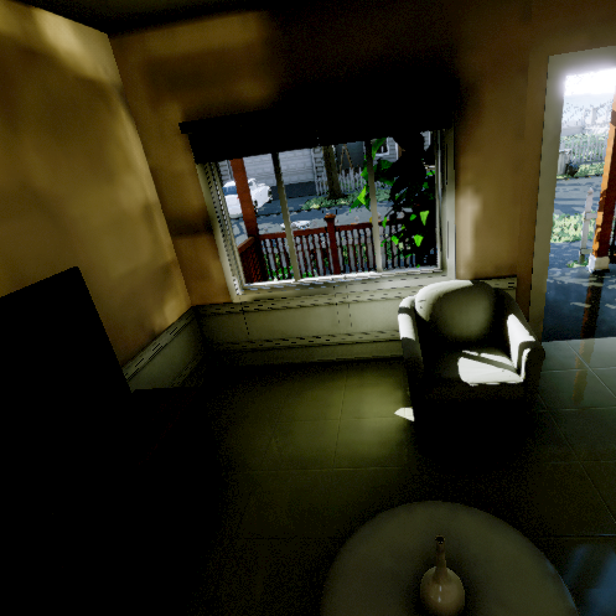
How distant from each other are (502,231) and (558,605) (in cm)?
257

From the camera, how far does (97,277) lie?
2706mm

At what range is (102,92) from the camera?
2.97m

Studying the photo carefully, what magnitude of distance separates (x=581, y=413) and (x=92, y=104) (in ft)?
12.8

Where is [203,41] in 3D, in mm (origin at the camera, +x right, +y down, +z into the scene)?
(-715, -1867, 2990)

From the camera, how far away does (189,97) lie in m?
3.15

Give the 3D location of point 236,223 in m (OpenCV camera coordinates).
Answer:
(-2.97, -3.52, 17.47)

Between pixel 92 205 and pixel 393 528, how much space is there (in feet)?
8.59

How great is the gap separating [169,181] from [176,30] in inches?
40.7

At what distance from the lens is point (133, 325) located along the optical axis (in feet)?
9.82

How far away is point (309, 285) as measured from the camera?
3.56 m

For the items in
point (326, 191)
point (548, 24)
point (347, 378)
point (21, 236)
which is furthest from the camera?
point (326, 191)

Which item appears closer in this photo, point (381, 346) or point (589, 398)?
point (589, 398)

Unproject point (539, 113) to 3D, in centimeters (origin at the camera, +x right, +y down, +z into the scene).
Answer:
(165, -137, 275)

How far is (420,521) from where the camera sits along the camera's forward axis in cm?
164

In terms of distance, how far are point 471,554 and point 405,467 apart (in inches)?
37.0

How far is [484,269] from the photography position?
3.23 meters

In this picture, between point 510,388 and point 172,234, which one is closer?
point 510,388

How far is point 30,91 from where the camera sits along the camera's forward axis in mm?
2390

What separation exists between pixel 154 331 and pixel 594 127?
145 ft

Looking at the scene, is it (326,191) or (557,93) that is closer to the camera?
(557,93)

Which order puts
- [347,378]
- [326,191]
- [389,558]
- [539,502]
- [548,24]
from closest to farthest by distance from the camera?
1. [389,558]
2. [539,502]
3. [548,24]
4. [347,378]
5. [326,191]

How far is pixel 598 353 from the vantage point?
315 cm
